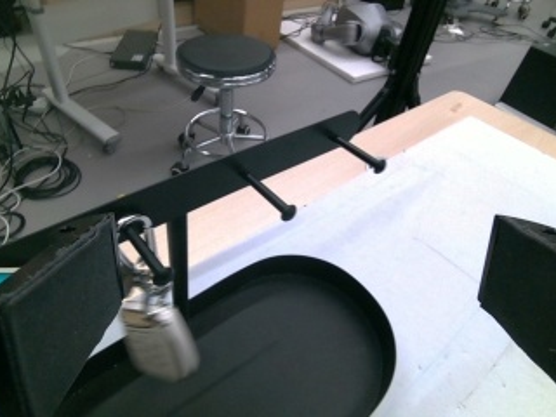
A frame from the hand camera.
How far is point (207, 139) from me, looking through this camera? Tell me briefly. Point (207, 139) has a depth from the camera of 4.7 feet.
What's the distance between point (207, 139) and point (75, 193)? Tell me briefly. Point (207, 139) and point (75, 193) are 1.7 feet apart.
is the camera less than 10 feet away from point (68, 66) yes
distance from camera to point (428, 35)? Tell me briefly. Point (428, 35) has a depth from the camera of 4.4 feet.
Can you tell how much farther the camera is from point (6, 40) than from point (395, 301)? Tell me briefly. Along the optical axis, point (6, 40) is offset behind point (395, 301) by 5.8 feet.
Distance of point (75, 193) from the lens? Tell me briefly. The distance between the lens and point (75, 193) is 4.3 feet.
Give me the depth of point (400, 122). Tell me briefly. The camera sees point (400, 122) at a depth of 2.2 feet.
